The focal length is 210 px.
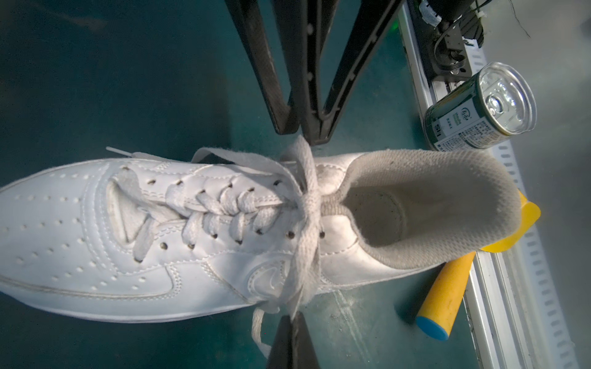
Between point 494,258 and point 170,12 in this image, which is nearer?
point 170,12

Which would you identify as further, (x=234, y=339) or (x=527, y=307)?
(x=527, y=307)

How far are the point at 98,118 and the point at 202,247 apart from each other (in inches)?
5.93

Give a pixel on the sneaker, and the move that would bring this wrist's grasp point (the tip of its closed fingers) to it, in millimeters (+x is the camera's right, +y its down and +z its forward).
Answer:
(128, 230), offset (-77, -39, 4)

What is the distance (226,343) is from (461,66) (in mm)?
390

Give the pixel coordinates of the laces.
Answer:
(307, 204)

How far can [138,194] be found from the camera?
3.77 inches

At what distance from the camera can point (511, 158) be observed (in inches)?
11.06

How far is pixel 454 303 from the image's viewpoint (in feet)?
0.605

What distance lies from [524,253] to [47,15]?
529mm

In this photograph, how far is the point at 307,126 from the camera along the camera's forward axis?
112 millimetres

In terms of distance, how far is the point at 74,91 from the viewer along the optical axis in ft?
0.533

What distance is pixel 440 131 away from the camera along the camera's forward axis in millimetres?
233

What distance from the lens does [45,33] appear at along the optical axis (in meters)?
0.165

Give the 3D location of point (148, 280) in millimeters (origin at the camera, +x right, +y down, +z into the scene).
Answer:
(-71, 36, 102)

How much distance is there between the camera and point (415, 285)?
21.0 centimetres

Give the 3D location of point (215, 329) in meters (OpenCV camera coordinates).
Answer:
(-0.058, 0.089, 0.158)

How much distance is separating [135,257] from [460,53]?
39.4 centimetres

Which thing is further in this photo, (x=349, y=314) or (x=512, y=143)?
(x=512, y=143)
